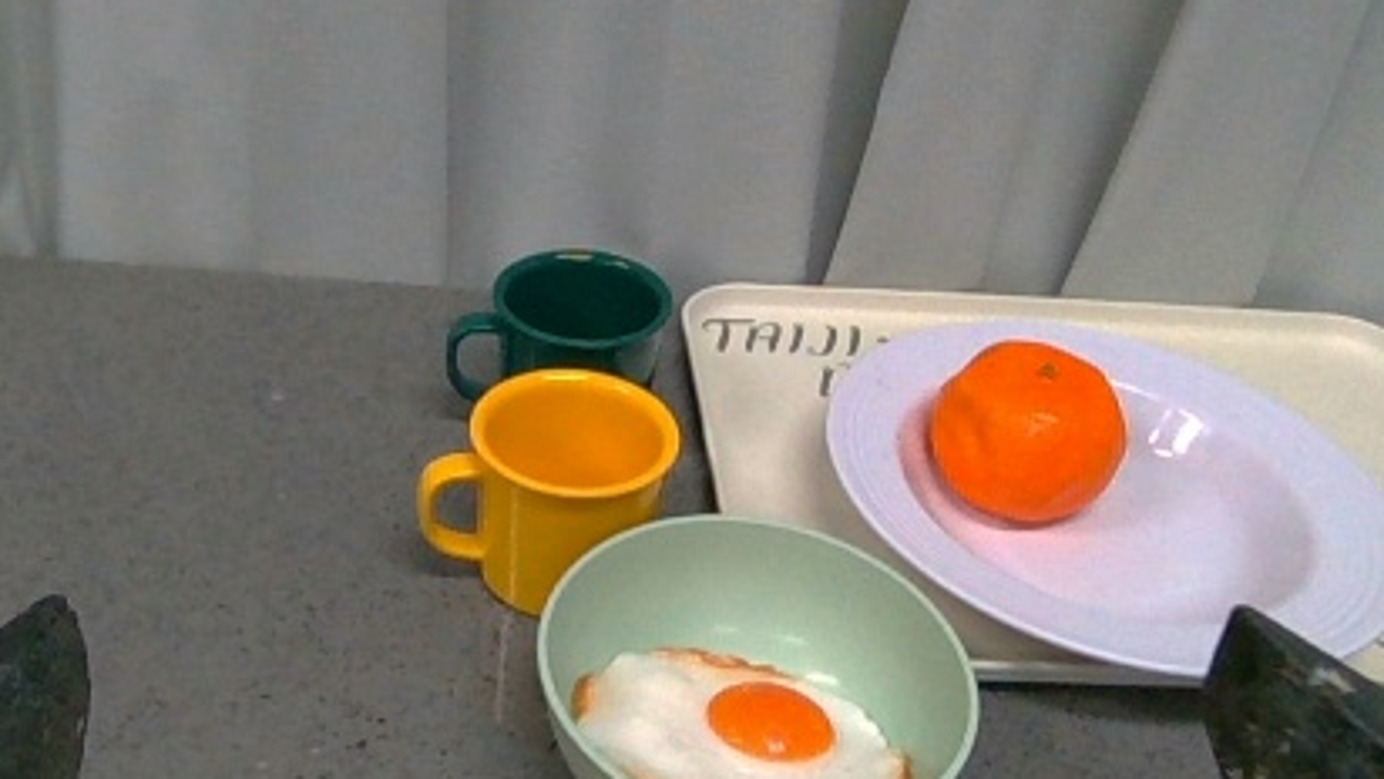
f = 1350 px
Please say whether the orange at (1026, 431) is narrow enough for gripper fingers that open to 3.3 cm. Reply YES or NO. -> NO
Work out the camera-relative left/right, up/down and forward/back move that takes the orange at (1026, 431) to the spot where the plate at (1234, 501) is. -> 11.2 cm right, 3.2 cm down, 5.4 cm forward
